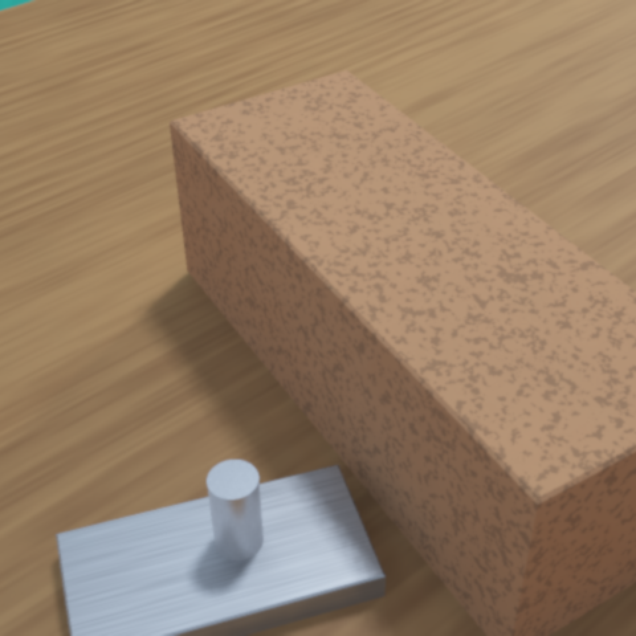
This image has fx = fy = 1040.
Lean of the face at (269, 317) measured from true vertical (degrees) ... 0°
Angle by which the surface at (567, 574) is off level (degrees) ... 90°
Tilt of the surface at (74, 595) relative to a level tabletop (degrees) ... 0°
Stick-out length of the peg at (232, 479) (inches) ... 0.9 inches
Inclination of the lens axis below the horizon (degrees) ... 41°
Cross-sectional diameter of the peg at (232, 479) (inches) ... 0.5 inches
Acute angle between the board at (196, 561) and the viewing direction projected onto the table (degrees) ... 74°
